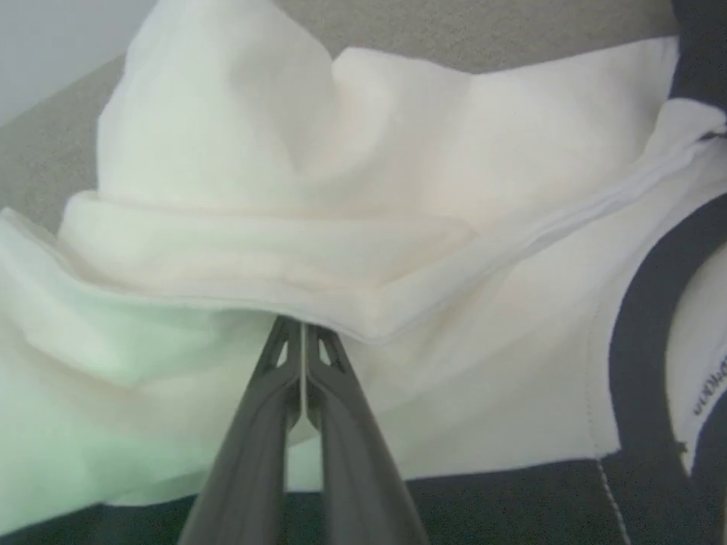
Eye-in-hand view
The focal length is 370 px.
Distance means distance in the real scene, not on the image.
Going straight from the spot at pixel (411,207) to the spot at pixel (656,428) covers 97 millimeters.
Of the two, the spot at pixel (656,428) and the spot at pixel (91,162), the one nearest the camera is the spot at pixel (656,428).
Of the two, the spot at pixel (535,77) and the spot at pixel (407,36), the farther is the spot at pixel (407,36).
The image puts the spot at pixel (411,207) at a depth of 133 millimeters.
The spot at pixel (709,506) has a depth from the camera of 106 millimeters.
